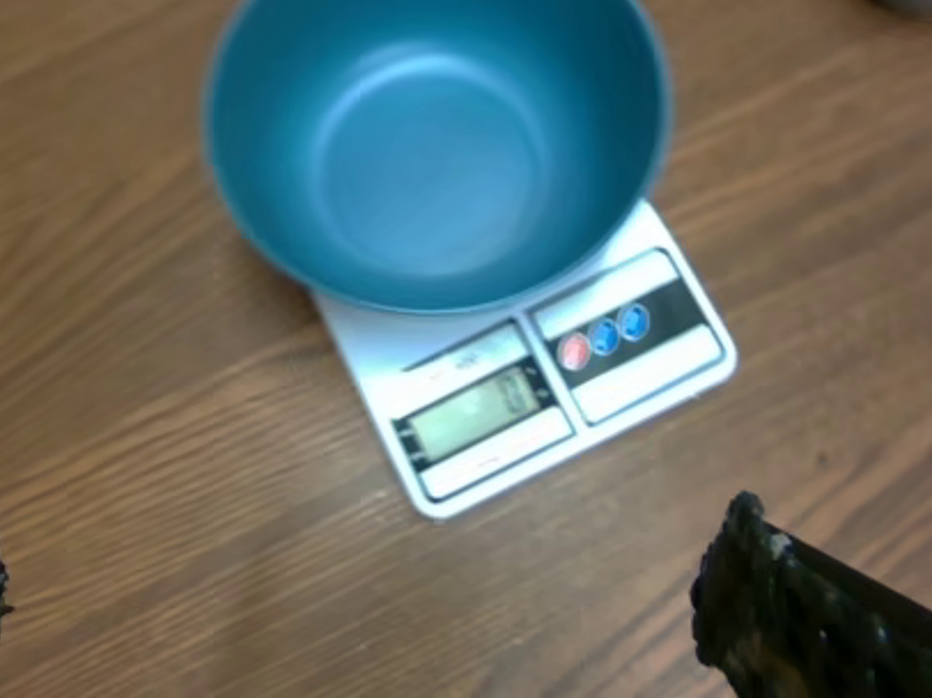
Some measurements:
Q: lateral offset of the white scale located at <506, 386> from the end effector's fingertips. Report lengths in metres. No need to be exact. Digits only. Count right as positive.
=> 0.06
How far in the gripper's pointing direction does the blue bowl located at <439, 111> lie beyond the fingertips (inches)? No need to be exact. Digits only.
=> 11
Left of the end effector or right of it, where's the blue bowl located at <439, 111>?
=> right
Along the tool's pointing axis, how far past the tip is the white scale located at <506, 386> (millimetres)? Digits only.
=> 196
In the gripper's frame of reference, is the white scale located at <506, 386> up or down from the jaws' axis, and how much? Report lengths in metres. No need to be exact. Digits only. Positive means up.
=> -0.11
